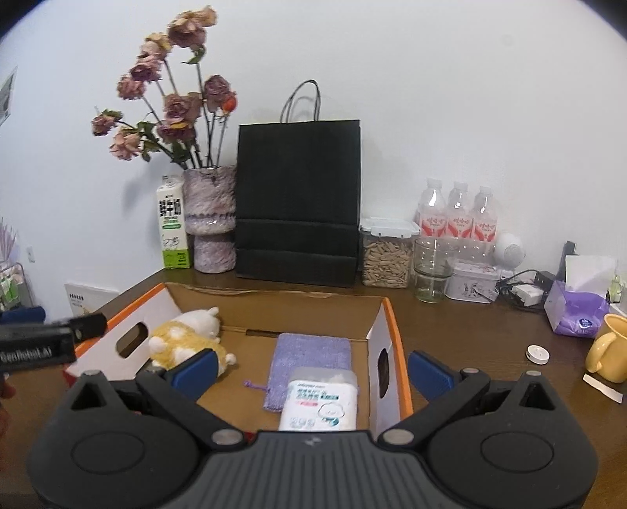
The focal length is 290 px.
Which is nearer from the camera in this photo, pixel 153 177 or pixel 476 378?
pixel 476 378

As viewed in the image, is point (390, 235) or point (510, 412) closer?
point (510, 412)

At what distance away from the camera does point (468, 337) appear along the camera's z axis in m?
0.40

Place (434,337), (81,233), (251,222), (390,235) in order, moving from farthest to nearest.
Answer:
(81,233) → (251,222) → (390,235) → (434,337)

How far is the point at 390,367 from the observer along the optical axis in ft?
0.88

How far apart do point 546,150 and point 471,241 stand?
32.6 cm

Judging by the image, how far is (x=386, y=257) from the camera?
1.822 ft

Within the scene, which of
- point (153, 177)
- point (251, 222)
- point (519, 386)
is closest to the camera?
point (519, 386)

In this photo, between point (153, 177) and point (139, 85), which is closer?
point (139, 85)

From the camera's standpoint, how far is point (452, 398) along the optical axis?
70 millimetres

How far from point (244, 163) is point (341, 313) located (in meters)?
0.37

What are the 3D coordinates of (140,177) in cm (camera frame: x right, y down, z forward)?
(-51.6, -31.3, 71.3)

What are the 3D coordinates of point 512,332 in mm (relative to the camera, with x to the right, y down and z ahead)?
(337, 84, 409)

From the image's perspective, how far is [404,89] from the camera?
0.51 metres

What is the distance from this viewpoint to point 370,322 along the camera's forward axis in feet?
1.28

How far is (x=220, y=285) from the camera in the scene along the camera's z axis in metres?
0.59

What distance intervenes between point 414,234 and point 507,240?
0.24 m

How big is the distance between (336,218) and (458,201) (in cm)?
27.6

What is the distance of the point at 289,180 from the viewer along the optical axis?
1.767ft

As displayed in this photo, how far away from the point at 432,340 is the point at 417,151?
406 mm

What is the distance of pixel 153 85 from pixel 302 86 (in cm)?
45.5

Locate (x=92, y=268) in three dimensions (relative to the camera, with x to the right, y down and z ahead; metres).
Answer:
(-0.856, -0.057, 0.887)

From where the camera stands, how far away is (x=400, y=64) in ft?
1.60
